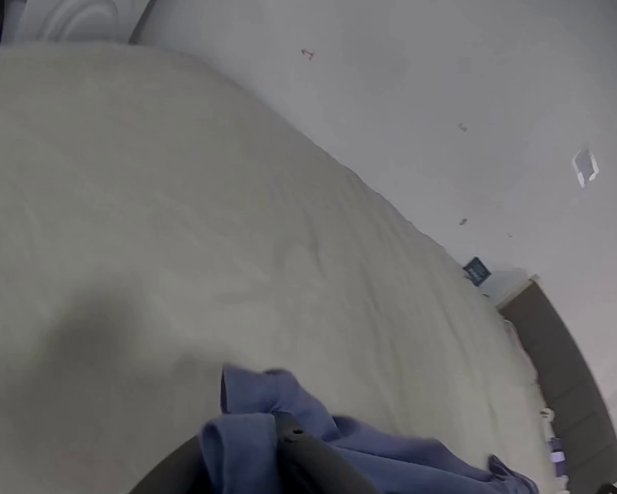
The camera's distance to the spot at pixel (186, 470) comes out to 56 mm.
The spot at pixel (346, 80) has a depth from the camera of 1006 mm.
The z-distance from the camera to the spot at pixel (205, 65) is 914 mm.
The spot at pixel (116, 244) sits 178 mm from the camera.
Relative to the camera, the spot at pixel (246, 30) is deeper than the spot at pixel (360, 312) by 551 mm.
The straight-line distance between the spot at pixel (186, 470) and the spot at pixel (360, 312) is 304 mm.
The camera sees the spot at pixel (478, 164) at a depth of 1155 mm.
